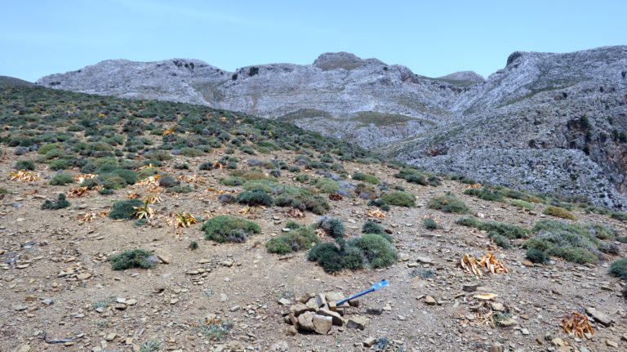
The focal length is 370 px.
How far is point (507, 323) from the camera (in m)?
7.125
